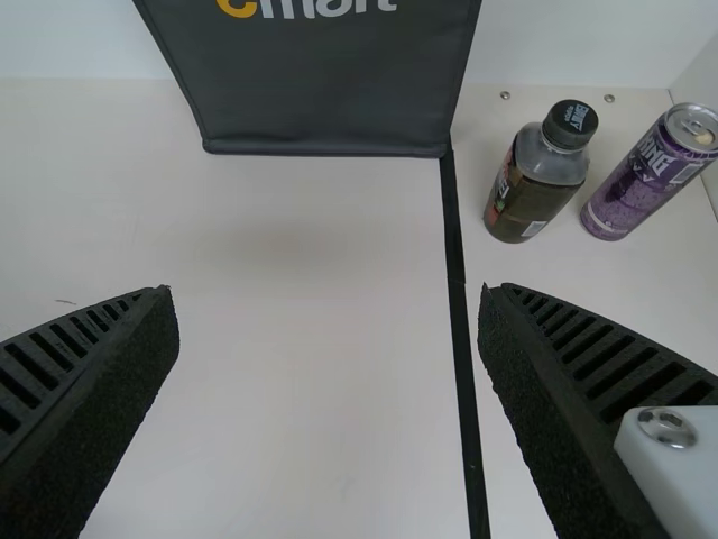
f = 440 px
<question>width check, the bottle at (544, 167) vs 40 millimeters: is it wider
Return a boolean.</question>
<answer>true</answer>
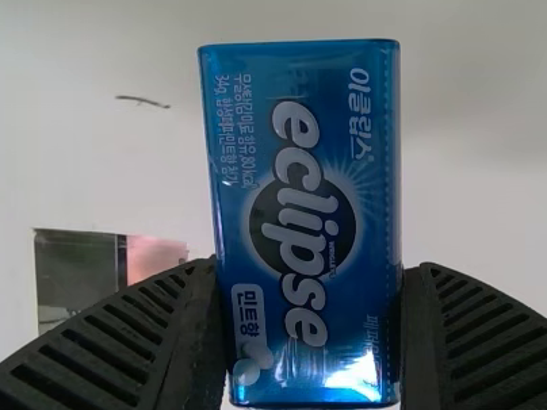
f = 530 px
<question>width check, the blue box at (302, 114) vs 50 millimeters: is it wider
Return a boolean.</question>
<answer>false</answer>
